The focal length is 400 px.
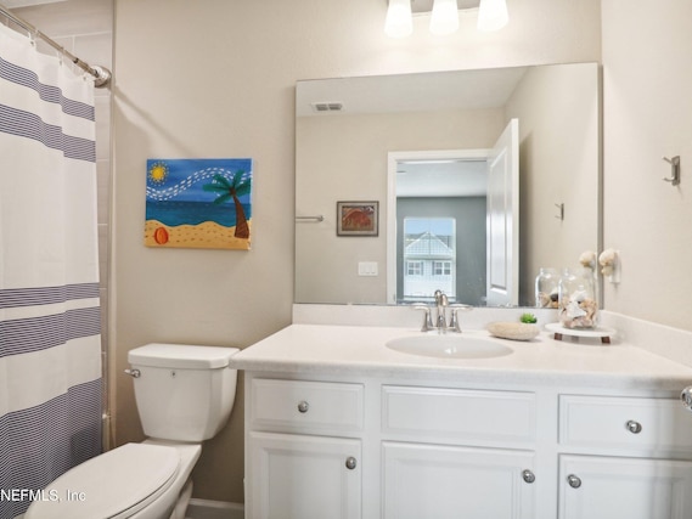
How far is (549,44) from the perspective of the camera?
1.63 metres

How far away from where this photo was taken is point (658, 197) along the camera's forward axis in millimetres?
1220

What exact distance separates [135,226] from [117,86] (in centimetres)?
68

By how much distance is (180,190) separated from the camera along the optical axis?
183cm

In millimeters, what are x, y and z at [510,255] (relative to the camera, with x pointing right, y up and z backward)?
(666, 15, -1618)

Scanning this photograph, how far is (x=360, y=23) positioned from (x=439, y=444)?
167 cm

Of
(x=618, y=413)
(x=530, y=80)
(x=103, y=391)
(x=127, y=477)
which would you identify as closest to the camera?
(x=618, y=413)

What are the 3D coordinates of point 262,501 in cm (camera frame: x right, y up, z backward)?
(-25, -73, -119)

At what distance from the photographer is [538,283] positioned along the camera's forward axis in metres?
1.62

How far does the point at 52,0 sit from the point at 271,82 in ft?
3.99

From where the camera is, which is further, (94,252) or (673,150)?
(94,252)

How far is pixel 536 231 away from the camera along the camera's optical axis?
1.60 m

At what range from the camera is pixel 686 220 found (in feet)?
3.61

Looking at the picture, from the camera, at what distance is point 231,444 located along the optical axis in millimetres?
1799

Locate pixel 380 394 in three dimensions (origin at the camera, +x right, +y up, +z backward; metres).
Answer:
(0.10, -0.39, -1.13)

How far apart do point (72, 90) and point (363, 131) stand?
1.23 metres

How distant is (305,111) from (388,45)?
454 mm

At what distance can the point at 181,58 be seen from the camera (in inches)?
72.8

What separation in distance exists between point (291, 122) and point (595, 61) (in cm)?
126

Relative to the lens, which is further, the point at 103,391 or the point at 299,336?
the point at 103,391

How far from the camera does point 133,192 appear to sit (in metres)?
1.89

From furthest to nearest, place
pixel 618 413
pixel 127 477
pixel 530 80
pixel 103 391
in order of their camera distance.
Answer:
pixel 103 391 > pixel 530 80 > pixel 127 477 > pixel 618 413
